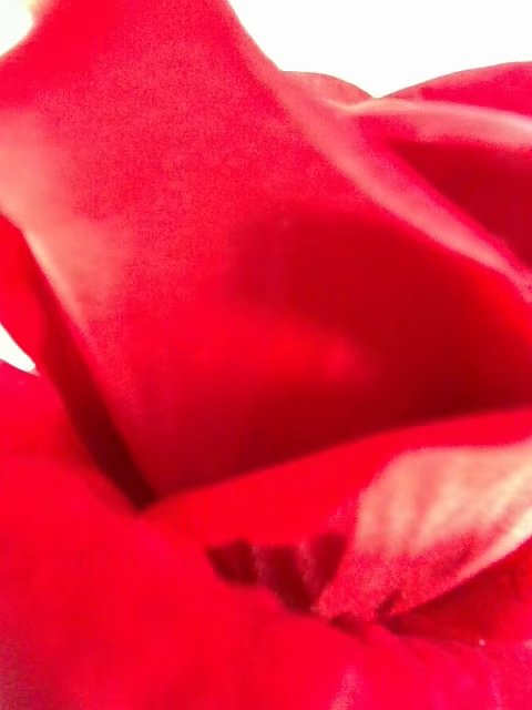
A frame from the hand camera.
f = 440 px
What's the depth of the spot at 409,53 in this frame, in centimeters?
25.5 cm
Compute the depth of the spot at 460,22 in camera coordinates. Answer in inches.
10.5 in
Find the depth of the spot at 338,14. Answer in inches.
9.2 in
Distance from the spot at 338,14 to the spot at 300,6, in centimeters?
2.4 cm
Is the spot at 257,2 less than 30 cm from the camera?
yes
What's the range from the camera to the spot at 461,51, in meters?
0.270 m
